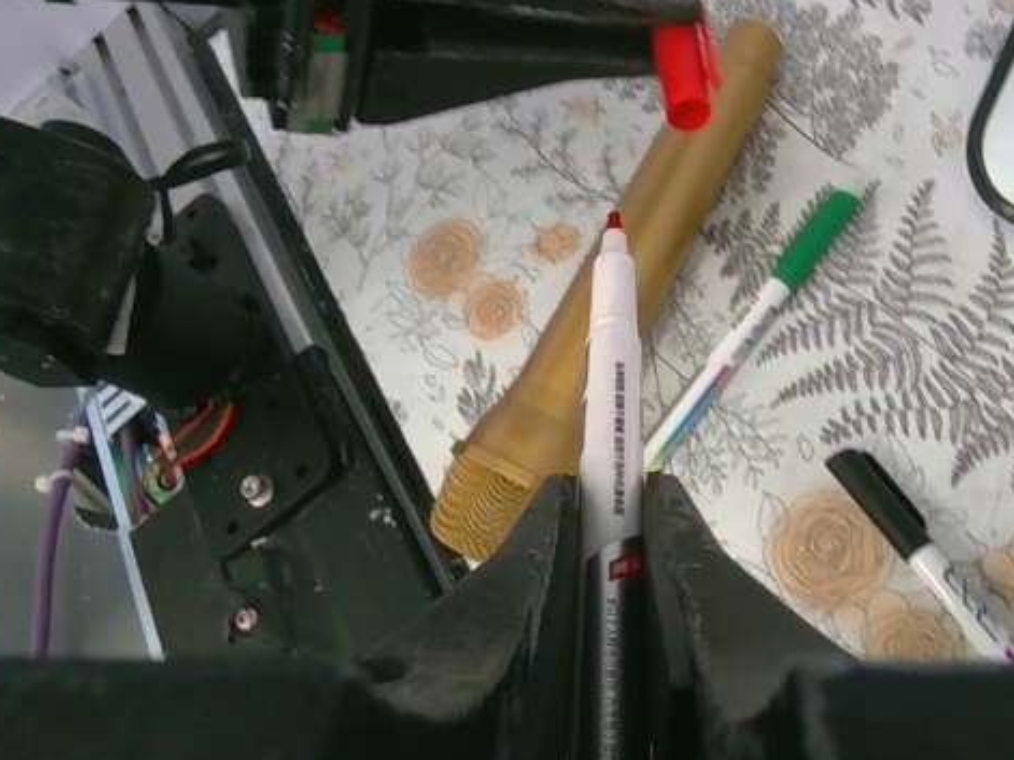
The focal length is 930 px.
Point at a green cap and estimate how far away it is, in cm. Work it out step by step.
Position in the image: (838, 209)
Endpoints: (781, 280), (849, 193)
Apparent size = sqrt((849 - 781)**2 + (280 - 193)**2) = 110 px
Real size ~ 4.1 cm
Distance = focal length * real size / apparent size = 930 * 4.1 / 110 = 34.7 cm
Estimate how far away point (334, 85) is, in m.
0.208
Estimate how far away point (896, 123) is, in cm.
35.5
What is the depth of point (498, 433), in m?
0.321
